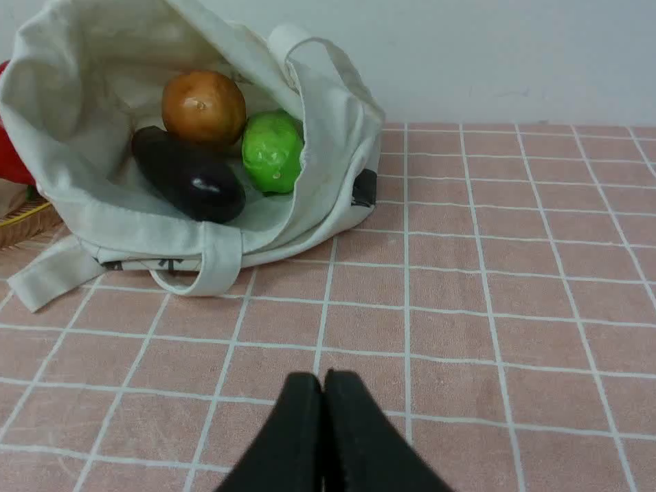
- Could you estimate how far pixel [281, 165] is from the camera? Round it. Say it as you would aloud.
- Forty-two centimetres
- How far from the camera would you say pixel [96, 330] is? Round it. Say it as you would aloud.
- Thirty-two centimetres
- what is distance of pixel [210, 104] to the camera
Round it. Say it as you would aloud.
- Forty-three centimetres
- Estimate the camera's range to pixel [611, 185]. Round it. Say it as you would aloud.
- Forty-six centimetres
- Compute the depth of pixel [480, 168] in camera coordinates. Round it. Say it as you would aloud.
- Forty-seven centimetres
